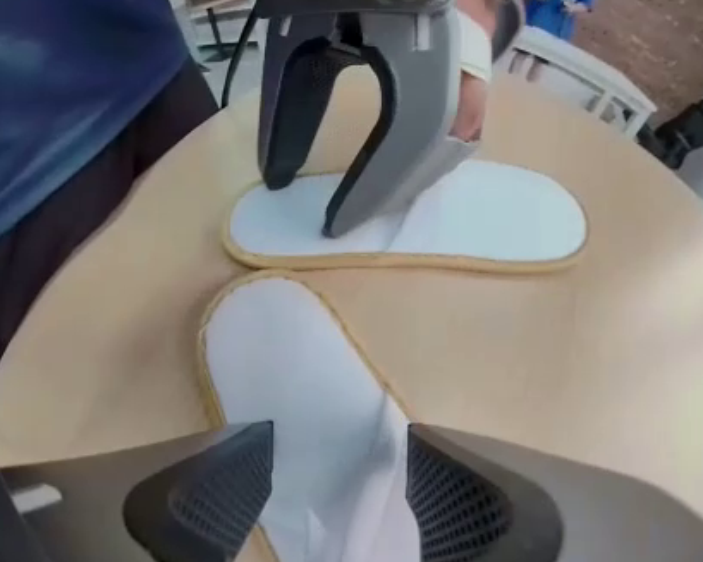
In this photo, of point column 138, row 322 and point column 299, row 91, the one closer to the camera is point column 299, row 91.
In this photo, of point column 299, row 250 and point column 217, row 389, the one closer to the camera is point column 217, row 389.
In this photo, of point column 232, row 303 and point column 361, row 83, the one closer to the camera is point column 232, row 303.
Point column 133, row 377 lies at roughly 12.7 cm from the camera.
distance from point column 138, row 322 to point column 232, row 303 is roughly 8.7 cm
